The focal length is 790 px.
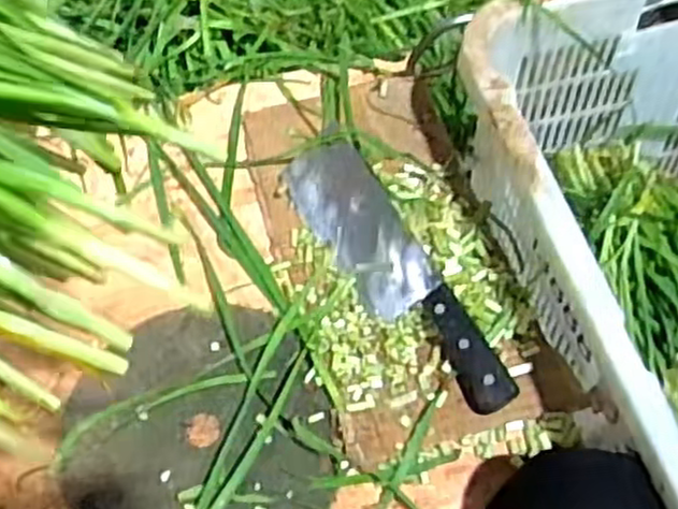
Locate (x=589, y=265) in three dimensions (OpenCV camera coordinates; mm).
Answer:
(165, 8, 531)

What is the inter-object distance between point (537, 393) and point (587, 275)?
9.4cm

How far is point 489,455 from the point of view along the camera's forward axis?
22.05 inches

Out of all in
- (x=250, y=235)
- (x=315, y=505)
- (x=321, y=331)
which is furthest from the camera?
(x=250, y=235)

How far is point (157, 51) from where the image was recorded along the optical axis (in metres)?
0.790

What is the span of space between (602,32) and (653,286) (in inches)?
8.91

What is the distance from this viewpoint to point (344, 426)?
0.563m

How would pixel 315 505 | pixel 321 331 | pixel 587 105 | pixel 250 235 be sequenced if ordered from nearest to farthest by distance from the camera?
1. pixel 315 505
2. pixel 321 331
3. pixel 250 235
4. pixel 587 105

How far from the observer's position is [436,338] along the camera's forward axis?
59.1 centimetres

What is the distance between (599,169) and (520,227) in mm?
160

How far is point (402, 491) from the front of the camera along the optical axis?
53.8 centimetres

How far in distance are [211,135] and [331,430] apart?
0.304 metres

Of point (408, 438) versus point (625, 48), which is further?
point (625, 48)

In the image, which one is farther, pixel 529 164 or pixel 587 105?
pixel 587 105

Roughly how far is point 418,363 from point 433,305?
0.146 feet

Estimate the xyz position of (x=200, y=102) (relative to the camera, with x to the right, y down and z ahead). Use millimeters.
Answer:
(-130, -142, 748)

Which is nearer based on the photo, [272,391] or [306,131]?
[272,391]

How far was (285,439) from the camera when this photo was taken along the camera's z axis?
0.560 m

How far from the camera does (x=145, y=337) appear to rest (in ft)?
1.996

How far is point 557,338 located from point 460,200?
0.138 meters

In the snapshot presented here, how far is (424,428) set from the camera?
21.96 inches

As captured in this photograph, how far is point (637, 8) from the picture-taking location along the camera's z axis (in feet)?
2.278

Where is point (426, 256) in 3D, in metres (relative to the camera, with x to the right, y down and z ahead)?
(0.066, 0.002, 0.609)
